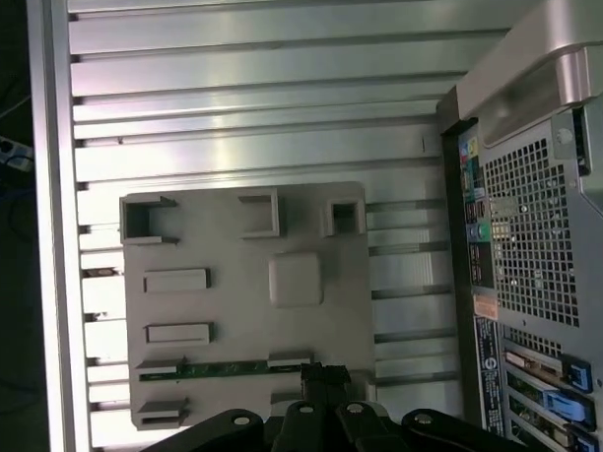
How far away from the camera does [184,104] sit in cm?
36.0

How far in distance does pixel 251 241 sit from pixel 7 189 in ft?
3.870

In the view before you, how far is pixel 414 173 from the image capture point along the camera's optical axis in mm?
362

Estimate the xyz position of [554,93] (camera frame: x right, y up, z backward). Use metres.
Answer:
(0.139, 0.073, -0.215)

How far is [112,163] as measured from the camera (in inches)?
13.98

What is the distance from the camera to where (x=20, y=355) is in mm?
1138

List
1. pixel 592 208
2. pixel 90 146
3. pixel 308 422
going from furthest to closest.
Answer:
pixel 90 146 → pixel 592 208 → pixel 308 422

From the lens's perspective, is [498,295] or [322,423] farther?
[498,295]

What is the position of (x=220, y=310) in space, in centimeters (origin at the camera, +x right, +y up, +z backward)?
(-7.2, -7.5, -34.2)

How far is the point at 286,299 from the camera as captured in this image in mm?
208

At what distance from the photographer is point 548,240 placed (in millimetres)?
235

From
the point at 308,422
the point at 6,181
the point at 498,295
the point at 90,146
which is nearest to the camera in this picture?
the point at 308,422

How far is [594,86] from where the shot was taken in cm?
19.9

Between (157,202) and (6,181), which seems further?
(6,181)

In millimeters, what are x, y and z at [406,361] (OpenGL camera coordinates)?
(95, -124, -352)

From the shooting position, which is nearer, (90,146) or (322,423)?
(322,423)

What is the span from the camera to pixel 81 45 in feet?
1.184

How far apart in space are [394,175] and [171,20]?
0.832 feet

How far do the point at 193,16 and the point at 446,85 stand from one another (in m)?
0.246

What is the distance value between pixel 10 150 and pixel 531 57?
137.3cm

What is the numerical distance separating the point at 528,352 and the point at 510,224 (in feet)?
0.323

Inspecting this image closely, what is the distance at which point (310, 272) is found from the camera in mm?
209

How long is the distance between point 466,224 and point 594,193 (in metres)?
0.136
